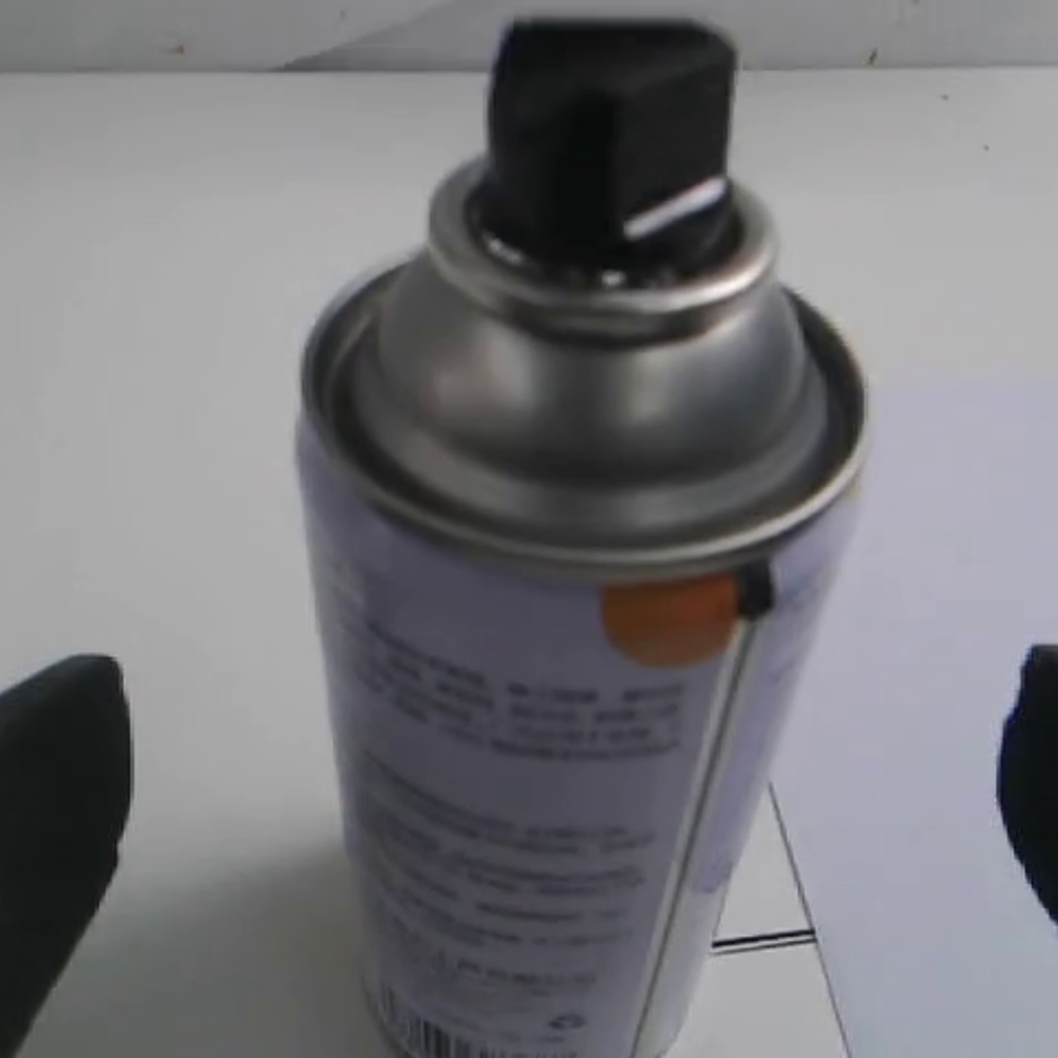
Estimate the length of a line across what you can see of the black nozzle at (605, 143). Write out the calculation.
True size ≈ 2.0 cm
Endpoints: (489, 140), (725, 147)
Apparent size = √((725 - 489)² + (147 - 140)²) = 236 px
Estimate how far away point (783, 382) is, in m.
0.10
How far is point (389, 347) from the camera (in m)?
0.10
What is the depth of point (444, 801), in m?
0.12
